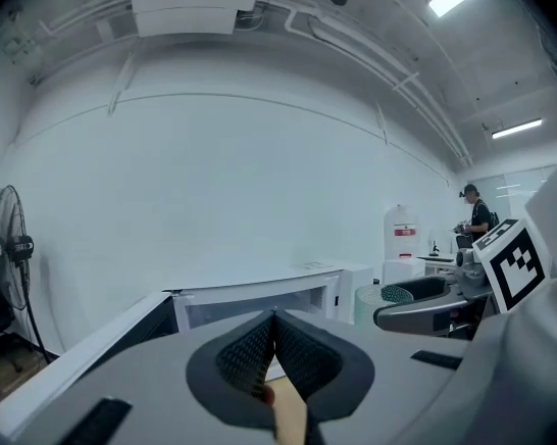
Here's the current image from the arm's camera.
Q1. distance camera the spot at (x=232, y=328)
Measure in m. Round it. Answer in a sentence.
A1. The photo places the spot at (x=232, y=328) at a depth of 0.07 m.

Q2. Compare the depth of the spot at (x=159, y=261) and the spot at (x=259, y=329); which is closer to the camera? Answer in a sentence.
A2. In the depth comparison of the spot at (x=159, y=261) and the spot at (x=259, y=329), the closer one is the spot at (x=259, y=329).

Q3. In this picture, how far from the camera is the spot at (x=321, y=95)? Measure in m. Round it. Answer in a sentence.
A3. In camera coordinates, the spot at (x=321, y=95) has a depth of 1.26 m.

